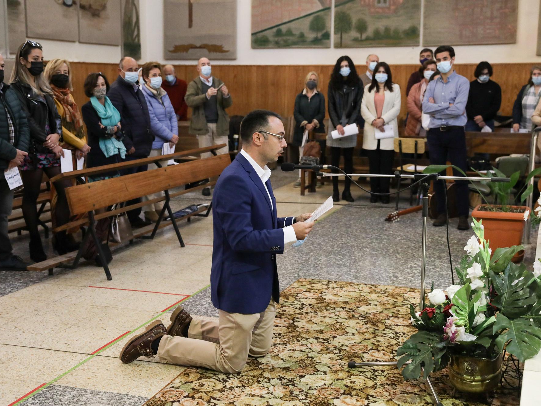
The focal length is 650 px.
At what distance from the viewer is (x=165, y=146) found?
7.09 meters

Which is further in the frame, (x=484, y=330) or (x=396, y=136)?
(x=396, y=136)

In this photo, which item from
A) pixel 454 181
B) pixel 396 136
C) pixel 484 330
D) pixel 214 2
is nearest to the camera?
pixel 484 330

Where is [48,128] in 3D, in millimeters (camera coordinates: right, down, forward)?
(-1778, -596, 5186)

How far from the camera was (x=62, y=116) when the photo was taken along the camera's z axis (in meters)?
5.47

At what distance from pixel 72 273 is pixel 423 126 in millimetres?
4165

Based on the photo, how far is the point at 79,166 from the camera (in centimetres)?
567

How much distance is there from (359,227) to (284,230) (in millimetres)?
3707

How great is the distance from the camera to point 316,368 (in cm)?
325

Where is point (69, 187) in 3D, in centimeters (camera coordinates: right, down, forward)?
(-141, -11, 452)

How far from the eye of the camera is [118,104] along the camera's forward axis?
621 centimetres

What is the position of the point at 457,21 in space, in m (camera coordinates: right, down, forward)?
(3.04, -2.96, 10.62)

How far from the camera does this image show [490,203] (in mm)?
6732

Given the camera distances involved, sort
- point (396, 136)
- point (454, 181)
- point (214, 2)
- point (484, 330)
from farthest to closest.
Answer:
1. point (214, 2)
2. point (396, 136)
3. point (454, 181)
4. point (484, 330)

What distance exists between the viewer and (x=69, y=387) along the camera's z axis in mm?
3022

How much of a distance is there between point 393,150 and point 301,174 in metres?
1.24

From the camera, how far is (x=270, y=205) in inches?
126

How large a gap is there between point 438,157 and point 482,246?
12.0 feet

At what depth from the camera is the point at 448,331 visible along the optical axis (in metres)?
2.83

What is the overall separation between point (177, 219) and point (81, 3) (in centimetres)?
533

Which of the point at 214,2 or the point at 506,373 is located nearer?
the point at 506,373

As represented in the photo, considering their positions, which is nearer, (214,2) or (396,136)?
(396,136)

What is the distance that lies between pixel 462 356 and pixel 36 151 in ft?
12.0
